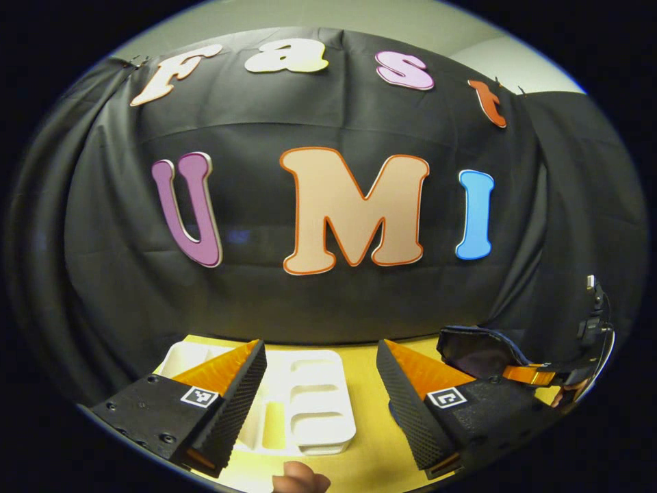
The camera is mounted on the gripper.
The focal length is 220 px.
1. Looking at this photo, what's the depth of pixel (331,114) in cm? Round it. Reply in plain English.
It's 45 cm away.
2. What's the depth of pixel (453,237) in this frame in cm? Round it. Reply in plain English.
Around 55 cm.
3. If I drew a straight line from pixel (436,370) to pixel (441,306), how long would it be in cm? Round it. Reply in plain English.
roughly 62 cm
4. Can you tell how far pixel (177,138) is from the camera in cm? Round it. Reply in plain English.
I'd say 42 cm.
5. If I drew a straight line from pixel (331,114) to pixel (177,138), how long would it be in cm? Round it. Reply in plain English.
41 cm
